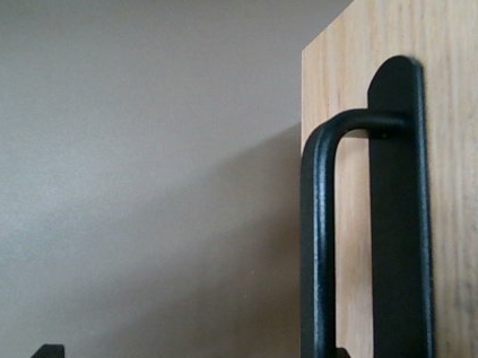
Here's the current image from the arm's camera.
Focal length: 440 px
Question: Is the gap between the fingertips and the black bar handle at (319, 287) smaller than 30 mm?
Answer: No

